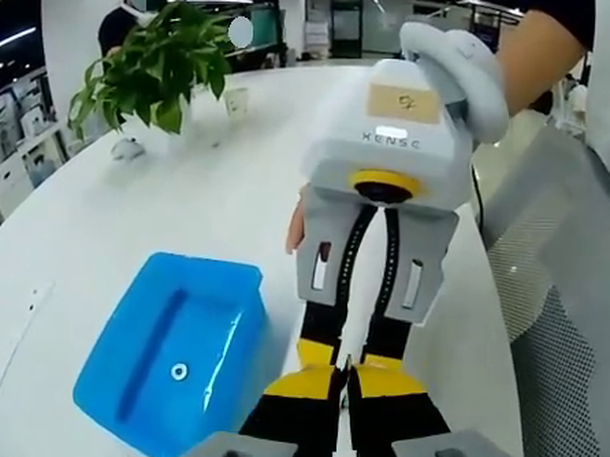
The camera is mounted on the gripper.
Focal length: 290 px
**Question:** distance camera the surface at (245, 382)
[m] A rough figure will do. Digits only.
**Answer:** 0.21

**Question:** Which is more close to camera, the surface at (543, 256) or the surface at (581, 264)?
**Answer:** surface at (581, 264)

**Question:** Find the distance between the surface at (317, 34) and the camera. [m] A rough figure will do. Digits only.
**Answer:** 5.44

**Question:** For this image, is the camera closer to the surface at (230, 363) or not, when compared with the surface at (257, 360)? True or false?
**Answer:** true

**Question:** How far from the surface at (245, 382) is the surface at (317, 34), in m? A rough figure will do. Digits only.
**Answer:** 6.88

**Question:** Say the depth of the surface at (514, 413). [m] A rough figure will do. Digits only.
**Answer:** 0.15

